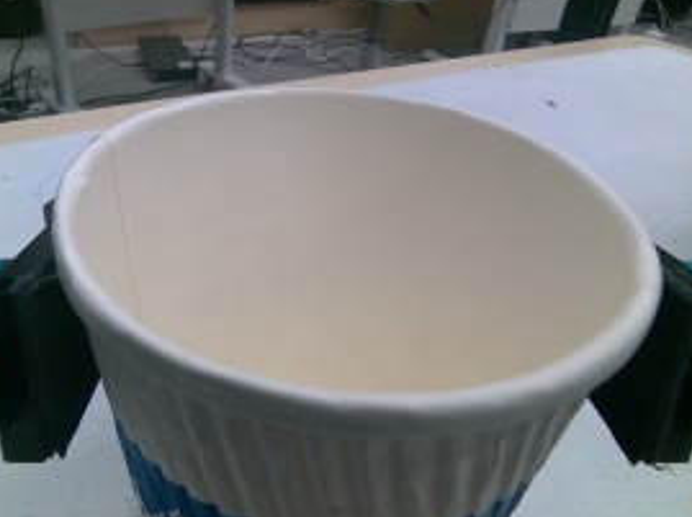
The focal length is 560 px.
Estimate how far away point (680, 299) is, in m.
0.07
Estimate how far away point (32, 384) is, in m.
0.07
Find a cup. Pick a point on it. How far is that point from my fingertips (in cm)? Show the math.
Where the fingertips would meet: pixel (323, 250), depth ≈ 11.4 cm
Cup: pixel (348, 317), depth ≈ 10.6 cm
Forward = object depth - fingertip depth = 10.6 - 11.4 = -0.8 cm
Right of the fingertips ≈ 0.4 cm
Down from the fingertips ≈ 1.2 cm
Straight-line distance = √(forward² + right² + down²) = √((-0.8)² + 0.4² + 1.2²) = 1.5 cm
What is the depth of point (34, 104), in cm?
184.9
